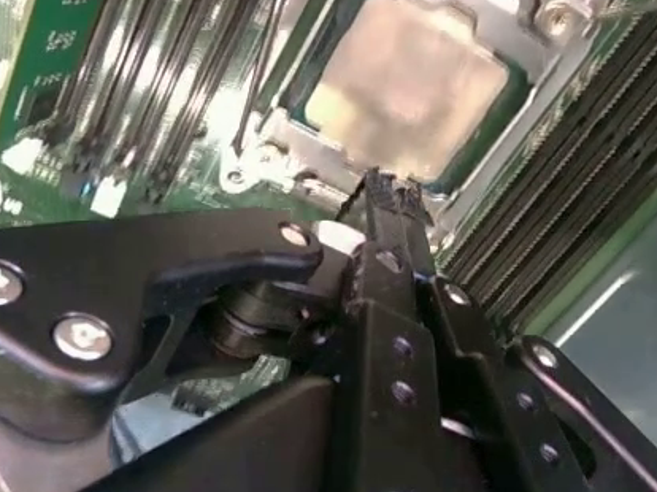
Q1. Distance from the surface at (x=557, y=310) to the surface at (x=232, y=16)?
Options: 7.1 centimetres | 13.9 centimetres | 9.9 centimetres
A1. 13.9 centimetres

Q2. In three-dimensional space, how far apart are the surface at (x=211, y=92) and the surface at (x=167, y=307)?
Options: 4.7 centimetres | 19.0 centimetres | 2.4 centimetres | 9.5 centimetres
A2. 9.5 centimetres

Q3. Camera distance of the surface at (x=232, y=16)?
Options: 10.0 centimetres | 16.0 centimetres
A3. 16.0 centimetres

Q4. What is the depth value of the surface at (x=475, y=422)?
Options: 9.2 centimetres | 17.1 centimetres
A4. 9.2 centimetres

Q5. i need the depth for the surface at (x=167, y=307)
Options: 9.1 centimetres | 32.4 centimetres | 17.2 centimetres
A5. 9.1 centimetres

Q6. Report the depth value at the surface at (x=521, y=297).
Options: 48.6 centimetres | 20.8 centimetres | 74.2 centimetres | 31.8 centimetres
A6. 20.8 centimetres

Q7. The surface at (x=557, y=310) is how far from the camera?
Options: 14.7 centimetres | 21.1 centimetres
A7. 21.1 centimetres

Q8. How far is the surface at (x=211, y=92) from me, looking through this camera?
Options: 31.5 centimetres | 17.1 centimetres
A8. 17.1 centimetres

